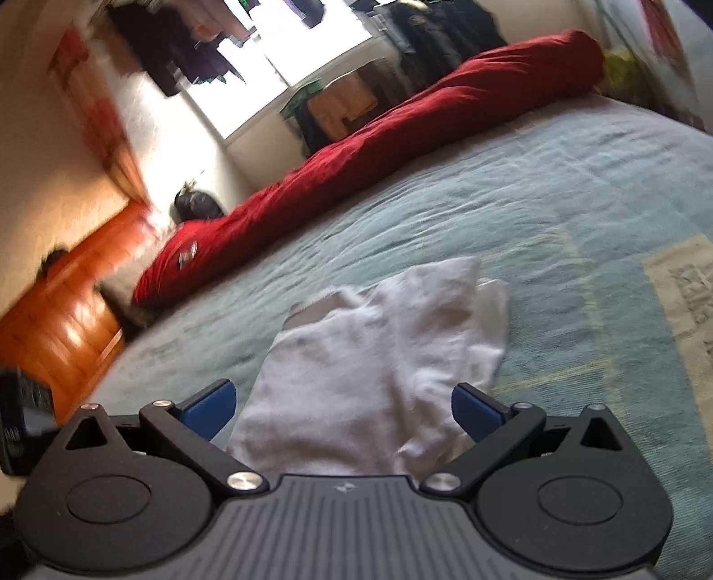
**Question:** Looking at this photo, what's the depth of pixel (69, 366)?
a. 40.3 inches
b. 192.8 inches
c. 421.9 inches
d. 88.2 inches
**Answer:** a

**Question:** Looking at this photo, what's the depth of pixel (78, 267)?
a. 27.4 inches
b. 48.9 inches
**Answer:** b

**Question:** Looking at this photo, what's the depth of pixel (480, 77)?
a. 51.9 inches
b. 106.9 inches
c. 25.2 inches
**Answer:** c

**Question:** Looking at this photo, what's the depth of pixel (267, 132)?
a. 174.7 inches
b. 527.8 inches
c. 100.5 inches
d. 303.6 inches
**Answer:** c

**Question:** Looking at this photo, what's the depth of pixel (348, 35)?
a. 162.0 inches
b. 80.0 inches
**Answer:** b

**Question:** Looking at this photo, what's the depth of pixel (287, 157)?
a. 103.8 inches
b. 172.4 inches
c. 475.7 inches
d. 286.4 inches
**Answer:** a

